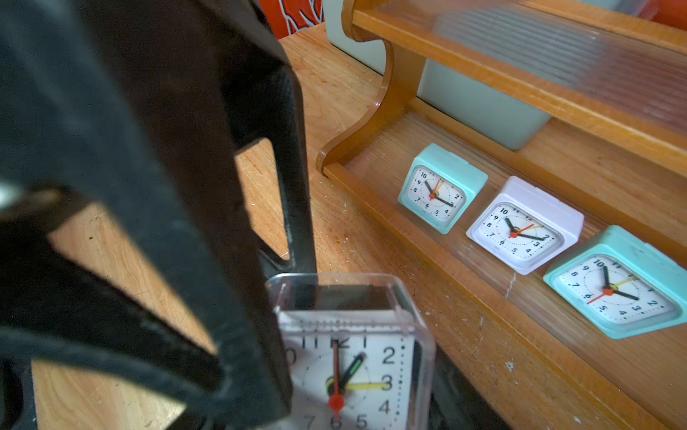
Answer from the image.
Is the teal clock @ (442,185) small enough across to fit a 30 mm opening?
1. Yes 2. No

2

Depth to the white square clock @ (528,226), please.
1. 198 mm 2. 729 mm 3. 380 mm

1

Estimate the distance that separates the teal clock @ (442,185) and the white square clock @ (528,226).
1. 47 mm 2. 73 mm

2

